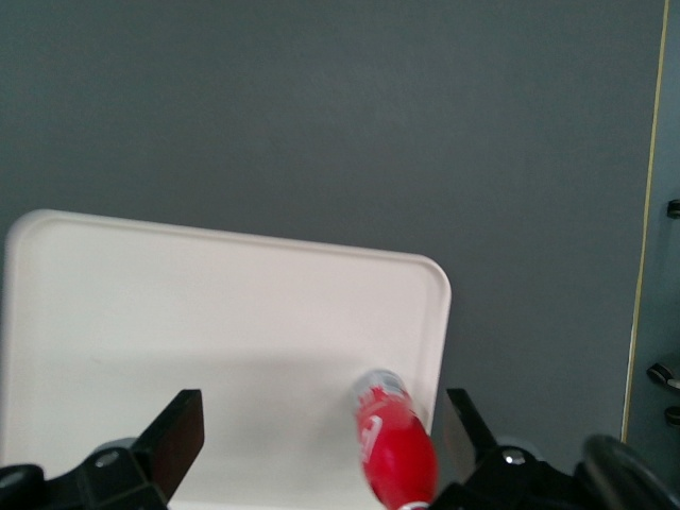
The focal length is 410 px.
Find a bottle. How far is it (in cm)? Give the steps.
Pixel: (397, 451)
Edge pixels: (361, 444), (427, 435)
Size in the image = √((427 - 361)² + (444 - 435)²) = 67 px
True size ≈ 4.4 cm
Depth = focal length × true size / size in the image = 410 × 4.4 / 67 = 26.9 cm
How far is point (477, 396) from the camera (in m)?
0.370
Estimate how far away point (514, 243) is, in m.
0.362
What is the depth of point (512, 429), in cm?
37.6
